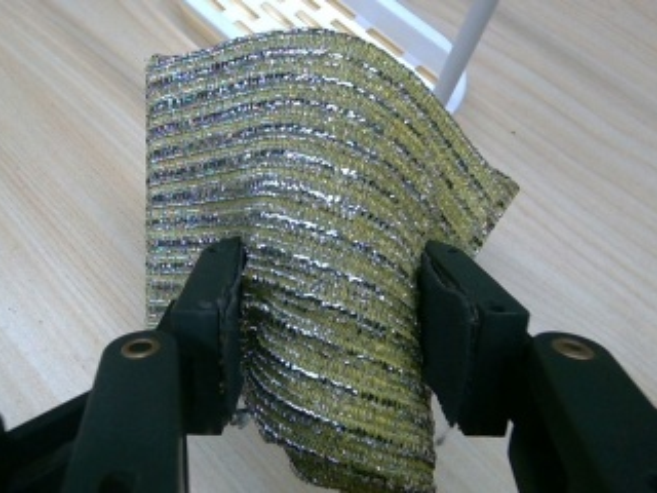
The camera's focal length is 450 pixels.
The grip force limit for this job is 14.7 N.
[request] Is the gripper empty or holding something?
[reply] The gripper is holding something between its two fingers.
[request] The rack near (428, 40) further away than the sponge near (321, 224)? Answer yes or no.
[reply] yes
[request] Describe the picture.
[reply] Two black gripper fingers hold a glittery gold and silver striped scouring pad above a light wood-grain surface, with part of a white rack behind it.
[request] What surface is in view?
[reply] The surface is light-coloured with a wood grain.
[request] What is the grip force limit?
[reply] The grip force limit is 14.7 N.
